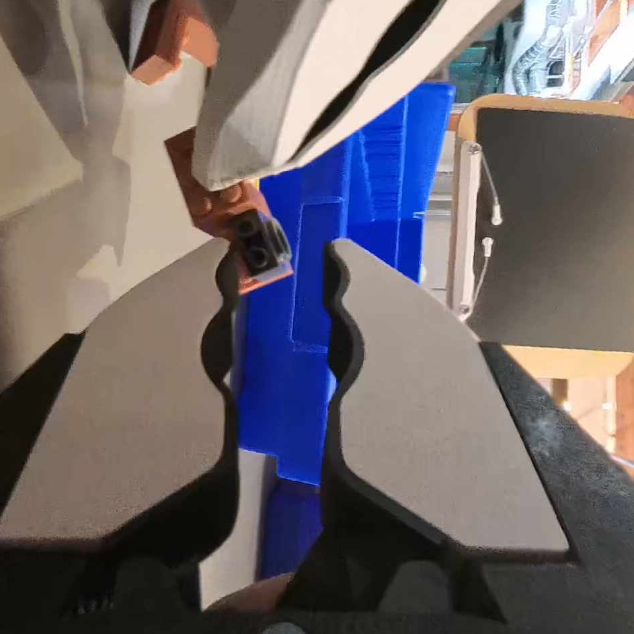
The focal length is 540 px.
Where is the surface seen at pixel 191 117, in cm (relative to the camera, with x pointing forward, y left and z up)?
(19.3, 4.7, 7.4)

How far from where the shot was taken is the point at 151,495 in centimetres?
6.8

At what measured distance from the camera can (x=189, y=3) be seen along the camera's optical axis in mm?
142

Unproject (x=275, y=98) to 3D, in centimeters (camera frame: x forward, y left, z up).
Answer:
(10.0, 0.8, 4.2)

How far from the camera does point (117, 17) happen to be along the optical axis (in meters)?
0.138

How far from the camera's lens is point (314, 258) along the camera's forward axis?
272mm

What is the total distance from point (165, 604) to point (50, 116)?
10.4 cm

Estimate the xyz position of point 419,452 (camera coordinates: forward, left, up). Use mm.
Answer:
(77, -14, -18)

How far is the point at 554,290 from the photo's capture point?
2.226 ft

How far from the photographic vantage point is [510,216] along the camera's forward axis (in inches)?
26.18

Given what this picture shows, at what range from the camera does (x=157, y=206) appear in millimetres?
173

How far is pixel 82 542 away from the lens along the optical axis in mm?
63

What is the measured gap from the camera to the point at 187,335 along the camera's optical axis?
0.307 feet
